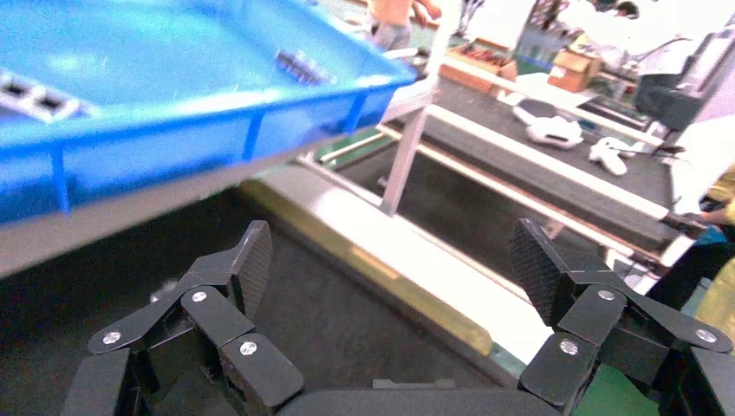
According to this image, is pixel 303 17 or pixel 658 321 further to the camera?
pixel 303 17

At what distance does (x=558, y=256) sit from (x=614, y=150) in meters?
1.28

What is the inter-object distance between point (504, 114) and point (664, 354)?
1.39 metres

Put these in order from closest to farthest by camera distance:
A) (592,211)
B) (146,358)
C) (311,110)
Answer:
(146,358) → (311,110) → (592,211)

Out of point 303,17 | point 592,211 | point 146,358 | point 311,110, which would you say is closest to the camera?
point 146,358

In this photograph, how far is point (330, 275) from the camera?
511 mm

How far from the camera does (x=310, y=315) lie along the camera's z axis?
45.3 centimetres

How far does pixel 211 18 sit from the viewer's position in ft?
1.63

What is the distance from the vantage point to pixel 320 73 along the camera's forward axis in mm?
445

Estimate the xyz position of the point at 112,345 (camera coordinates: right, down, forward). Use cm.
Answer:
(-6.0, 3.1, 8.7)

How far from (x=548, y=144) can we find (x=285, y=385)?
4.268ft

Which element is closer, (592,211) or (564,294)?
(564,294)

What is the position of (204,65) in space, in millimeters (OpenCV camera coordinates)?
(-177, -159, 404)

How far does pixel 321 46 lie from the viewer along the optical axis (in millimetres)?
449

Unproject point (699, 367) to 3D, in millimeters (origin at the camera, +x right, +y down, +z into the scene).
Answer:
(72, 33, 81)

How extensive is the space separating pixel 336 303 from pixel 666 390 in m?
0.41

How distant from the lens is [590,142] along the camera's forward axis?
1.29 meters

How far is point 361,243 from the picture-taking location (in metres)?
0.59

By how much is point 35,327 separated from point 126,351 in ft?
1.22

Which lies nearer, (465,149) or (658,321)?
(658,321)

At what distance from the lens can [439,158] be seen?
3.587 feet

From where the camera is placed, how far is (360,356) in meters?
0.43

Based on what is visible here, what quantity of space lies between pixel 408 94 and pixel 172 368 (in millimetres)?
545
